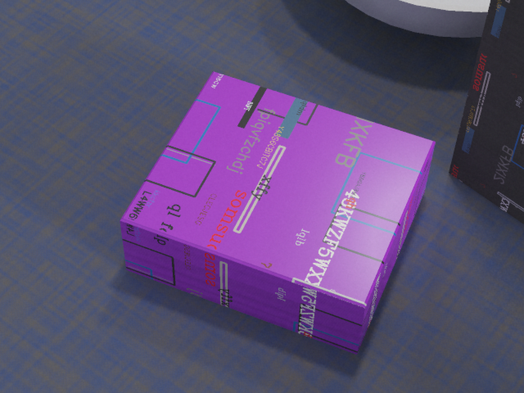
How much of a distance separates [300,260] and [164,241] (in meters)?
0.045

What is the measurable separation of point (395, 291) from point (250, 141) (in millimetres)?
72

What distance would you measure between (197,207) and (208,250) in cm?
1.7

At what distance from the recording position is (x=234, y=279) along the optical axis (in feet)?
1.176

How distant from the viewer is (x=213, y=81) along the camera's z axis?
0.398 m

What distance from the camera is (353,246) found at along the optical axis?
1.161 feet

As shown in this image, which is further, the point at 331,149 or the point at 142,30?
the point at 142,30

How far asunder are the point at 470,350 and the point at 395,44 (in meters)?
0.145

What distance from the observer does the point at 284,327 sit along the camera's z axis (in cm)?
36.9

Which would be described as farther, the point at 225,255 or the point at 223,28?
the point at 223,28

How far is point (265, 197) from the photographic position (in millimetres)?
365

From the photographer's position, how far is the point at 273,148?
379 mm

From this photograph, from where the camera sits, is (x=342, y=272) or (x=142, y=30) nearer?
(x=342, y=272)

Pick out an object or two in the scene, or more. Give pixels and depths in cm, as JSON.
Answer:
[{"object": "box", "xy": [278, 210], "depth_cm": 36.2}]

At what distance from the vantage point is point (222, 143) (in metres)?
0.380

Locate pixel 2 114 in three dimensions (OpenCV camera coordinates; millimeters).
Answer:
(-100, -32, 426)

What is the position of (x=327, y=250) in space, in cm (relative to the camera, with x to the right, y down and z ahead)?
(2.1, 1.7, 35.3)

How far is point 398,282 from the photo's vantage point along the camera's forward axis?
1.253ft
